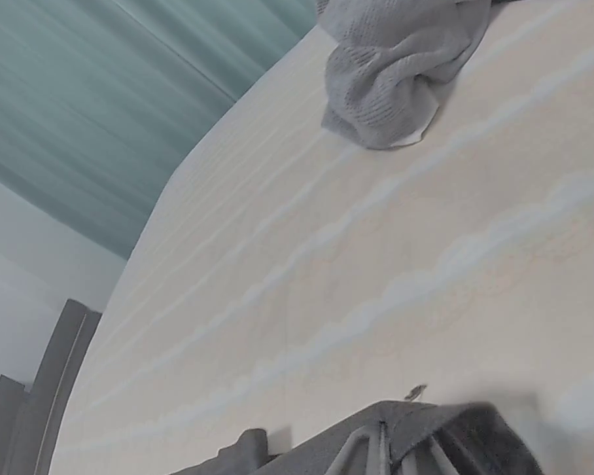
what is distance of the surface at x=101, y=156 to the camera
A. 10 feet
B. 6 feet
B

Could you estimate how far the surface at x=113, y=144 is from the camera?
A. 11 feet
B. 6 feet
B

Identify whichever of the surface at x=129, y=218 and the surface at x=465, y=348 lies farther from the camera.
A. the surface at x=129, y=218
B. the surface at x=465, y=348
A

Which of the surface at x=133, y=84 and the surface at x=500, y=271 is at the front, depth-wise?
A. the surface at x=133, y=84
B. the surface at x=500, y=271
B

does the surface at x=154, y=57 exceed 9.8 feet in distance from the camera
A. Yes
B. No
B

